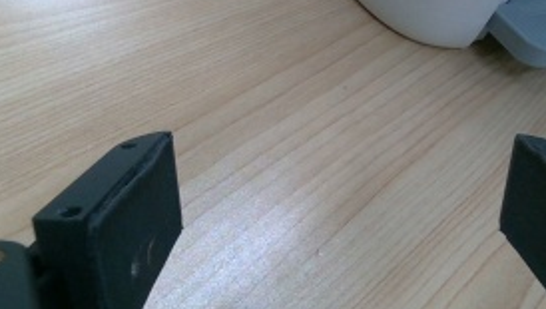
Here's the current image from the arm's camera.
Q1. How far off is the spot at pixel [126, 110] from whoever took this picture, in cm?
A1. About 18.4 cm.

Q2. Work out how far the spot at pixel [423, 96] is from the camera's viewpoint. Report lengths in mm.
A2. About 203 mm.

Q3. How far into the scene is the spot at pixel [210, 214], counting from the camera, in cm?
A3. About 16.0 cm.

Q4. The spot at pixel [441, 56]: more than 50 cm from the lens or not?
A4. No.

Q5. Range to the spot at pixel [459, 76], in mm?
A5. About 213 mm.

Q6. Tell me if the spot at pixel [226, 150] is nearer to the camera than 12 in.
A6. Yes.

